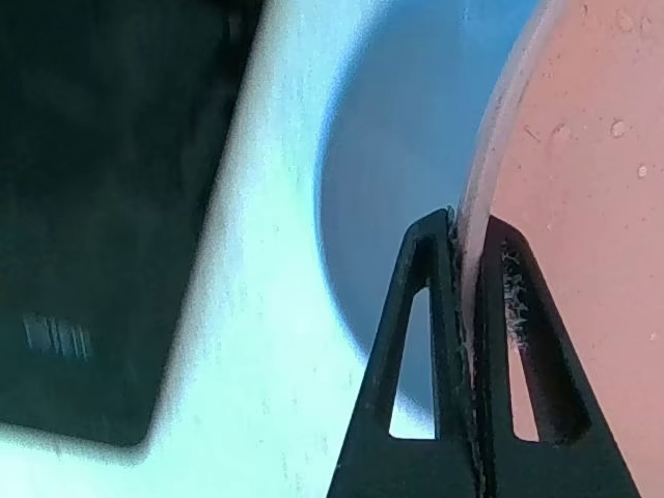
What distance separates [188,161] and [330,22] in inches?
2.53

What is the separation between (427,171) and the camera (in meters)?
0.226

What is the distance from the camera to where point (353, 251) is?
0.227 meters

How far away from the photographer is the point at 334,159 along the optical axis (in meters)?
0.213

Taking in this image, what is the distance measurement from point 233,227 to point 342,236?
3.8 centimetres

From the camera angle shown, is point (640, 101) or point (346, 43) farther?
point (346, 43)

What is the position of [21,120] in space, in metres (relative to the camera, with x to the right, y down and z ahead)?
(-0.095, -0.040, 0.217)

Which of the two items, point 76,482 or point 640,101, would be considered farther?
point 76,482

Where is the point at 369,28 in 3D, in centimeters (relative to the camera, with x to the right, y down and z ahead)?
(1.2, -6.8, 20.9)

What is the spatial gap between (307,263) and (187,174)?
0.050 m

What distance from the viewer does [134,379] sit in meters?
0.245

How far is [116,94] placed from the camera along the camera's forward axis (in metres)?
0.217

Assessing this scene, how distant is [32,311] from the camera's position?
9.24 inches

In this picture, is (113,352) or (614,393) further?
(113,352)

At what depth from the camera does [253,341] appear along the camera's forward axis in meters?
0.245

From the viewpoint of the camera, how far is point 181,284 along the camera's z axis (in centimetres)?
23.6

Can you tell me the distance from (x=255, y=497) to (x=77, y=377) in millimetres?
83

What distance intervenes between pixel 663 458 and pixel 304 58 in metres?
0.165

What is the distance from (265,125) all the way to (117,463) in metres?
0.138

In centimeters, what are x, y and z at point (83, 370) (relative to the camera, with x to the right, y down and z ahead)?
(-8.7, 4.3, 24.3)

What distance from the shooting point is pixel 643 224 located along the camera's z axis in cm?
17.0
